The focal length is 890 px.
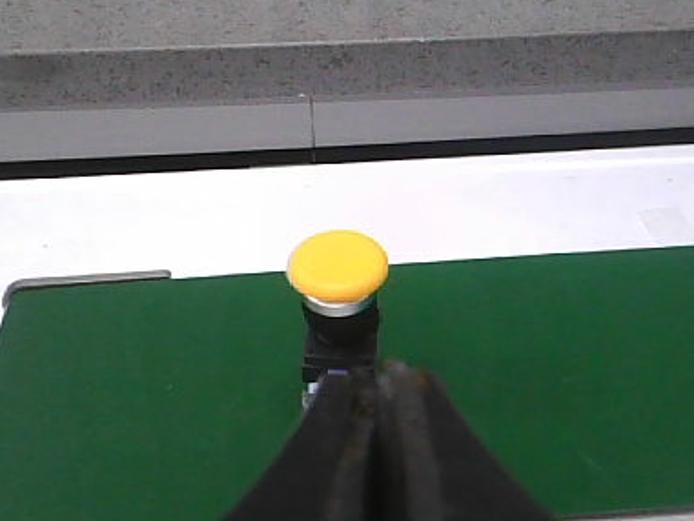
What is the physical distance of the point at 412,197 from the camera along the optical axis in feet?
1.987

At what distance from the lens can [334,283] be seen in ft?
1.121

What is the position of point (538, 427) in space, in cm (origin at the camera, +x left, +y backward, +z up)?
(-7.8, -36.3, -6.7)

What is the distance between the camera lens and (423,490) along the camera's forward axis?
0.278ft

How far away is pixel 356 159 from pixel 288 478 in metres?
0.565

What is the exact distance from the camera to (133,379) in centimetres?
39.4

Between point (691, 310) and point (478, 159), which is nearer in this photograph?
point (691, 310)

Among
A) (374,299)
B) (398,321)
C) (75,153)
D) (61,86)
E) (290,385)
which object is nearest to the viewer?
(374,299)

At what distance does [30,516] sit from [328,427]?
28.0cm

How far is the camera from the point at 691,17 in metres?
0.590

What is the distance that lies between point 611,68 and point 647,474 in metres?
0.335

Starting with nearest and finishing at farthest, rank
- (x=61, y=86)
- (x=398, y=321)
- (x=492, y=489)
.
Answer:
(x=492, y=489), (x=398, y=321), (x=61, y=86)

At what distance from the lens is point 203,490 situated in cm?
34.8

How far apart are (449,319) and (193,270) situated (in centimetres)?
19.8

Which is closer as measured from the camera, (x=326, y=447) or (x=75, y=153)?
(x=326, y=447)

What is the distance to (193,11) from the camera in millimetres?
613

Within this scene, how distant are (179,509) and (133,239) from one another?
0.267 m

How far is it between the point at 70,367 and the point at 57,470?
5.6 centimetres

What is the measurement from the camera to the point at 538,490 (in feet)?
1.115

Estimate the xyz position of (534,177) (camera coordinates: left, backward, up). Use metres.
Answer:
(-0.132, -0.622, 0.058)

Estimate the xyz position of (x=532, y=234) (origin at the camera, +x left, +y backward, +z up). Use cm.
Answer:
(-12.0, -57.2, 1.7)

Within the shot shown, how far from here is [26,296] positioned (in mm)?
437

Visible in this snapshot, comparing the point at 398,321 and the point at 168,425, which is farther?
the point at 398,321
